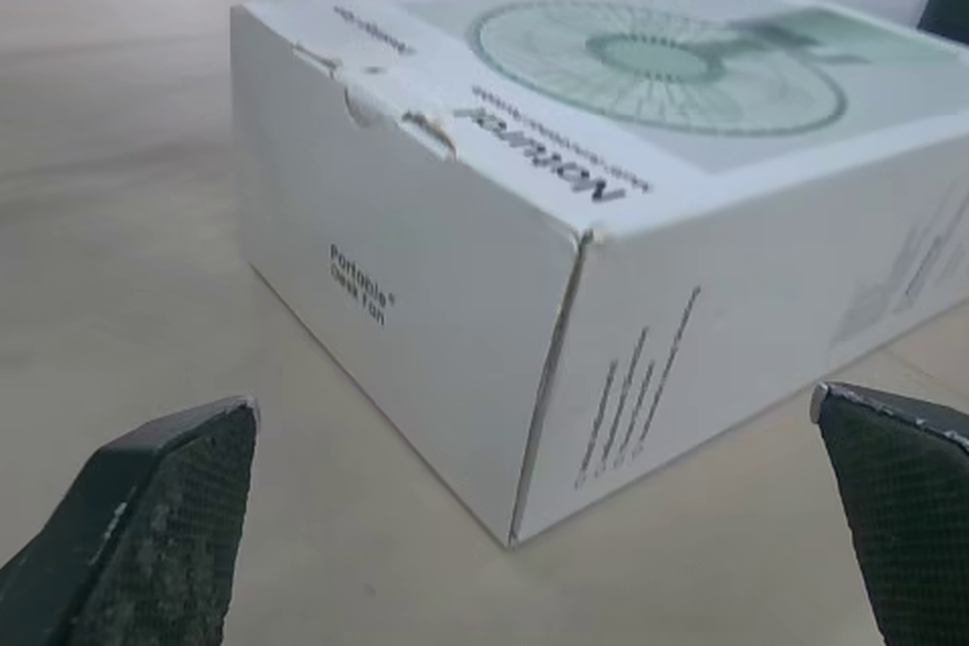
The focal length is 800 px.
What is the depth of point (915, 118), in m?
0.223
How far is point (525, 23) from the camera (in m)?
0.244
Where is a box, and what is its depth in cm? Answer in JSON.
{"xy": [582, 221], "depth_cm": 14.0}
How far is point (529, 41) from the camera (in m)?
0.229
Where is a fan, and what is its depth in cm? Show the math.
Location: (649, 67)
Opposite edges: (470, 31), (845, 106)
Size in pixels = √((845 - 470)² + (106 - 31)²) = 382 px
Real size ≈ 10.9 cm
Distance from the camera = focal length · real size / size in pixels = 800 · 10.9 / 382 = 22.8 cm
